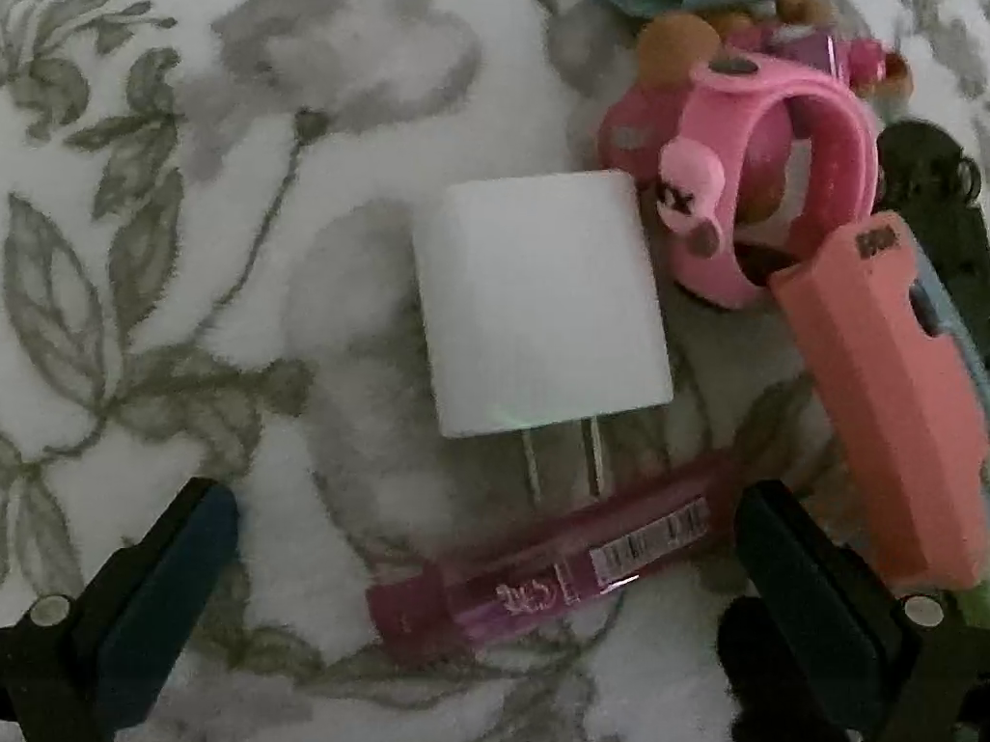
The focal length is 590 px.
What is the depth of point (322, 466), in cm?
11.4
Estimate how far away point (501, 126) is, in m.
0.131
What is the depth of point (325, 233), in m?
0.122
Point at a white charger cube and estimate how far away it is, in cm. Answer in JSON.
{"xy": [540, 308], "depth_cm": 9.8}
